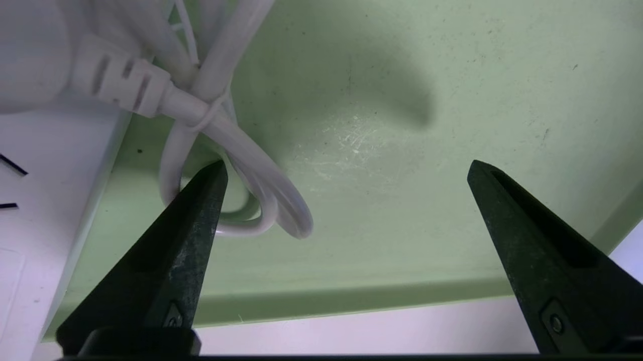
### What's the camera depth reading for pixel x=329, y=259 (cm)? Round it. Return JSON.
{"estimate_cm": 18}

### How far into the scene is pixel x=458, y=222, counting from the camera (cm)? Round it. Return JSON.
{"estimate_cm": 19}

### How far is pixel x=456, y=72 from pixel x=523, y=226 (cm)? Round it. Return JSON.
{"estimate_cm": 7}

### What distance separates pixel x=341, y=272 from the camera (cm)? Round it. Return JSON.
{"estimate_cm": 18}

### Pixel x=259, y=337 to pixel x=348, y=79, how far (cm)? Round it. Return JSON.
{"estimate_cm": 16}

### Is it pixel x=348, y=79 or pixel x=523, y=226 that's farther from the camera? Return JSON.
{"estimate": "pixel x=348, y=79"}

### Say how far pixel x=341, y=272 is from pixel x=458, y=222. Measure in cm. Round it. Return JSON.
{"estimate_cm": 7}

### Find how much deeper pixel x=259, y=337 is than pixel x=456, y=72 in this image. Measure in cm. Round it. Return JSON.
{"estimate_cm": 7}

